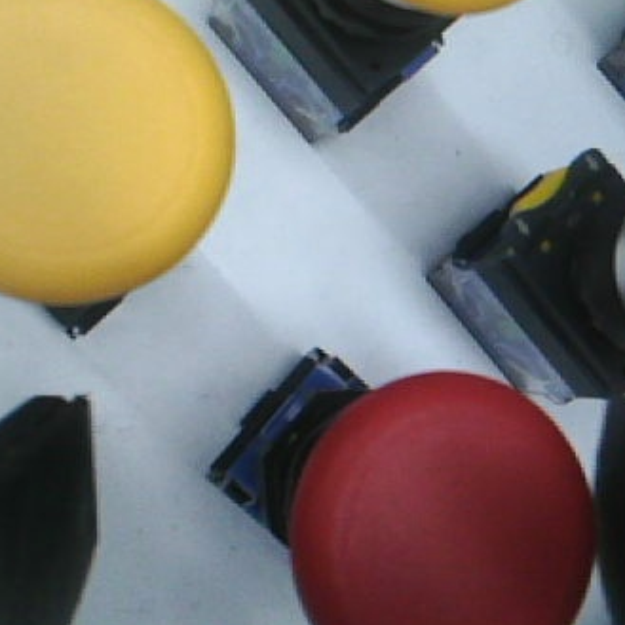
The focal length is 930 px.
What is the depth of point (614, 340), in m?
0.151
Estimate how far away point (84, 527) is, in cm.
11.3
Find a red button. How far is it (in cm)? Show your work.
Pixel: (445, 517)
Opposite edges: (291, 537), (593, 537)
Apparent size = 593 - 291 = 302 px
Physical size ≈ 3.7 cm
Depth = focal length * physical size / apparent size = 930 * 3.7 / 302 = 11.4 cm
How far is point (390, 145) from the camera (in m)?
0.194
